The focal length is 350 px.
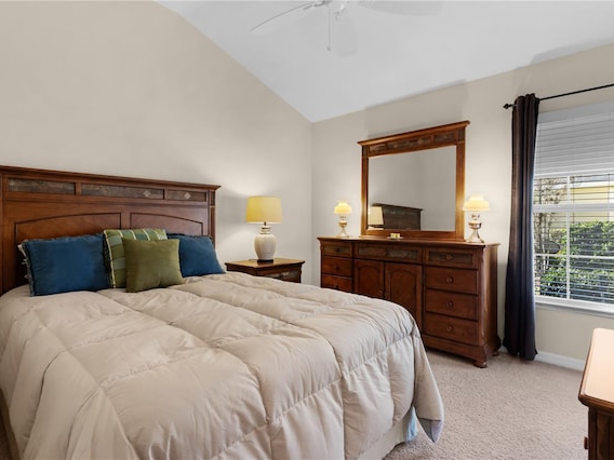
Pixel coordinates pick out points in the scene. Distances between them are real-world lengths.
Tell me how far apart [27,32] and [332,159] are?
125 inches

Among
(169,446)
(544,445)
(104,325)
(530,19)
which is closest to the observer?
(169,446)

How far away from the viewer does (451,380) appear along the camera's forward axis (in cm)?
269

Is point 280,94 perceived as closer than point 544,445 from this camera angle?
No

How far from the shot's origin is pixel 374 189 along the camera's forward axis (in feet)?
13.6

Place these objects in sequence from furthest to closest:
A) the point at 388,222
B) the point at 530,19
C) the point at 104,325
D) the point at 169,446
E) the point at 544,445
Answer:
the point at 388,222, the point at 530,19, the point at 544,445, the point at 104,325, the point at 169,446

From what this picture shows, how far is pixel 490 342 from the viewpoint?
310 centimetres

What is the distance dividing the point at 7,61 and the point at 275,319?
8.75 ft

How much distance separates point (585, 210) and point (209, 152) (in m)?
3.44

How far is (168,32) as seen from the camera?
10.9 feet

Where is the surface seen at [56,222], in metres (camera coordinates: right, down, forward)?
(-1.87, -0.05, 2.60)

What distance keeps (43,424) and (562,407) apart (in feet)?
9.13

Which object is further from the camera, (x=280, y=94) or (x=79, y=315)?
(x=280, y=94)

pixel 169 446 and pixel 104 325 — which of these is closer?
pixel 169 446

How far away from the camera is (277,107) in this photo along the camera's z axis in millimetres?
4344

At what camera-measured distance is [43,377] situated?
117cm

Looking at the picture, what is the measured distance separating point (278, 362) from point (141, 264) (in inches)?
60.7

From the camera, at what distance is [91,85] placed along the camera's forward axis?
284cm

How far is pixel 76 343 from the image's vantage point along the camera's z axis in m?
1.29

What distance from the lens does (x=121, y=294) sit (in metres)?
2.20

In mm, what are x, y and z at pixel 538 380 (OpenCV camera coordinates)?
(1731, 1128, 2691)

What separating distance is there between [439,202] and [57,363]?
3356 millimetres

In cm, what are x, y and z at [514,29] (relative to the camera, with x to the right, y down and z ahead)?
(164, -159, 284)
